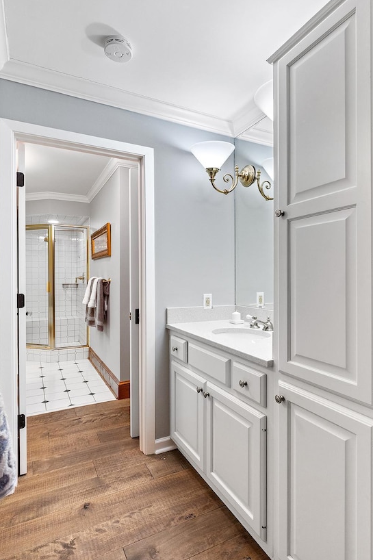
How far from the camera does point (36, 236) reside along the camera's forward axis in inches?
195

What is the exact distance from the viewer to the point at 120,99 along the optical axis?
211cm

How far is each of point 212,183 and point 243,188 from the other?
29 cm

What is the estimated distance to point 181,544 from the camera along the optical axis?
1436 millimetres

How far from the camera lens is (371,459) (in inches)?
35.5

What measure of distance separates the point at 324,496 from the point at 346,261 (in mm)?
756

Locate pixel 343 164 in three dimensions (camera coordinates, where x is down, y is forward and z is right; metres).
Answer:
(-0.34, 1.02, 0.47)

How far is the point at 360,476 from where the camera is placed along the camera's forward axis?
93 centimetres

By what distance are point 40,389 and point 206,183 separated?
278 centimetres

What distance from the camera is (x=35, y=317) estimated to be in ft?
16.3

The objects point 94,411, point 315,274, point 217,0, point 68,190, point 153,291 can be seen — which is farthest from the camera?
point 68,190

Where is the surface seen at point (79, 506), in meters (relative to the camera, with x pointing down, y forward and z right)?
(1.22, 1.68, -0.58)

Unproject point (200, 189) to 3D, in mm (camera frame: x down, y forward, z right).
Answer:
(-657, 2428, 102)

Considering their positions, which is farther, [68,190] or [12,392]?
[68,190]

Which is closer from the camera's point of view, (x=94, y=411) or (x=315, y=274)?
(x=315, y=274)

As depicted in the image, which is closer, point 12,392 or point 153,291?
point 12,392

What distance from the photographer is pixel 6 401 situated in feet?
5.86

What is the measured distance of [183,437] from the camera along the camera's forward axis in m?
2.07

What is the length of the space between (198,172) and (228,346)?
1.40 metres

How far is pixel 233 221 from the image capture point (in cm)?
256

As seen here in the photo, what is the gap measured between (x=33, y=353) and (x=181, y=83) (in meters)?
4.21

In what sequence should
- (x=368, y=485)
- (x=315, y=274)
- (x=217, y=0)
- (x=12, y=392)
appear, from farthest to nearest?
1. (x=12, y=392)
2. (x=217, y=0)
3. (x=315, y=274)
4. (x=368, y=485)

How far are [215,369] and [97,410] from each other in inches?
68.3
